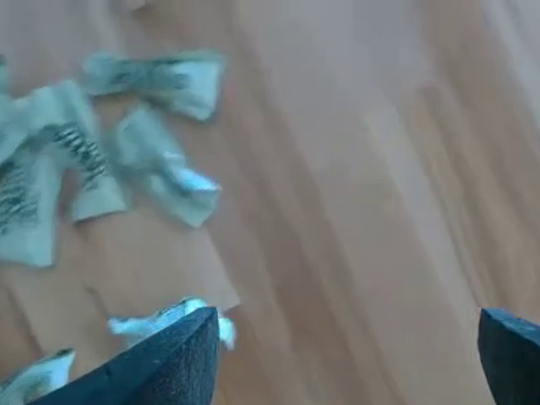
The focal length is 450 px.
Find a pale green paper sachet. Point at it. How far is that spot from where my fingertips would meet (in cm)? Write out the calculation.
Where the fingertips would meet: at (356, 324), depth ≈ 10.9 cm
Pale green paper sachet: at (176, 81), depth ≈ 19.6 cm
Ahead = object depth − fingertip depth = 19.6 − 10.9 = 8.7 cm
Right of the fingertips ≈ -7.1 cm
Down from the fingertips ≈ -9.2 cm
Total distance = √(ahead² + right² + down²) = √(8.7² + (-7.1)² + (-9.2)²) = 14.5 cm
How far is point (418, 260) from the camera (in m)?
0.209
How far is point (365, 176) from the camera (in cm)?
20.8
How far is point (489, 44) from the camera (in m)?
0.214
